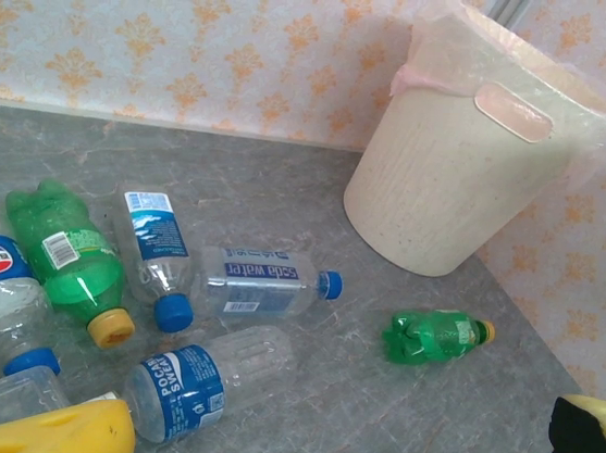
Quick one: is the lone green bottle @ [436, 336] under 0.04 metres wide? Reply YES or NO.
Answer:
NO.
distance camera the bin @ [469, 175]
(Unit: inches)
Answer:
Roughly 19.9 inches.
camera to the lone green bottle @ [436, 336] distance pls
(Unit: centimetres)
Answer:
Roughly 47.1 centimetres.
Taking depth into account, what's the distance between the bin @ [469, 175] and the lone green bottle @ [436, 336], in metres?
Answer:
Roughly 0.194 metres.
